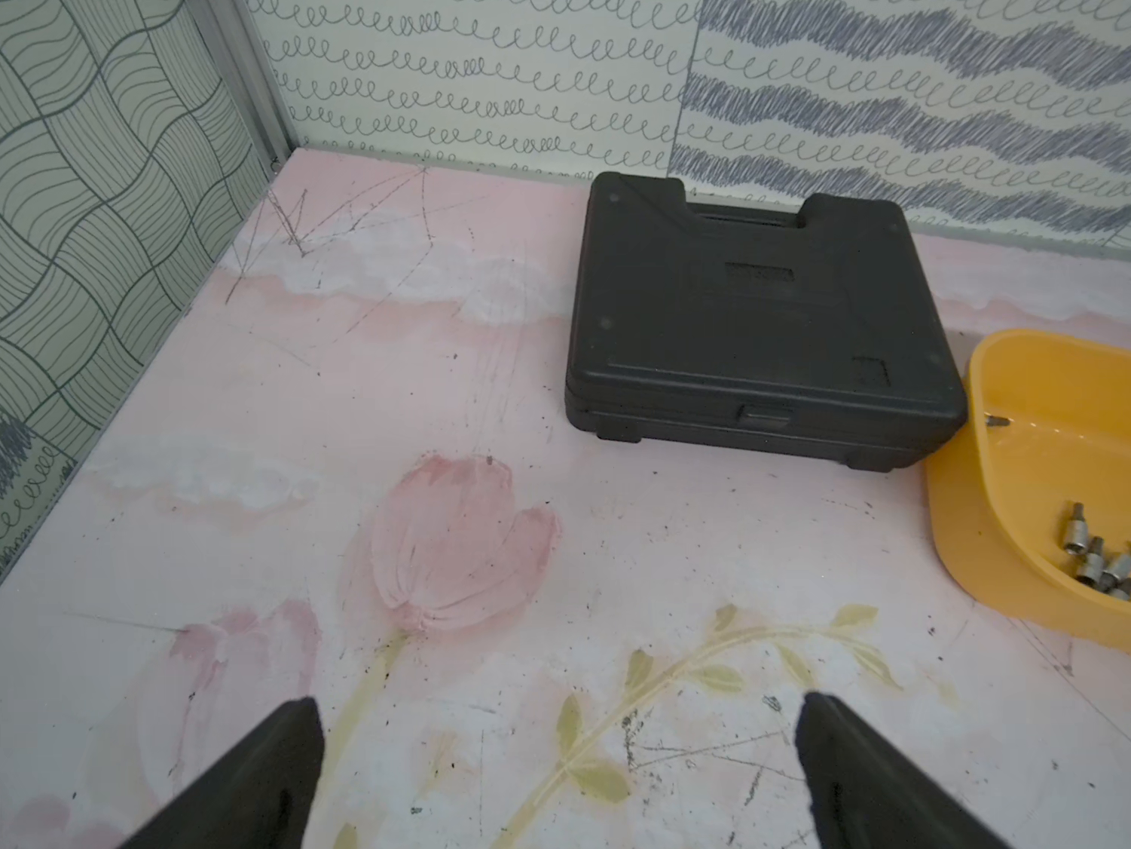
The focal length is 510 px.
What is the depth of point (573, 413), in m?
0.323
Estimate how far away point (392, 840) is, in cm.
23.3
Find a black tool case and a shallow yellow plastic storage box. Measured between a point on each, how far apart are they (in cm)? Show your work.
Black tool case: pixel (761, 334), depth ≈ 30.2 cm
Shallow yellow plastic storage box: pixel (1103, 409), depth ≈ 32.9 cm
Difference across the image ≈ 23.7 cm
Depth difference = 32.9 - 30.2 = 2.7 cm
Straight-line distance = √(difference across the image² + depth difference²) = √(23.7² + 2.7²) = 23.9 cm
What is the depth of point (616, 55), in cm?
41.3
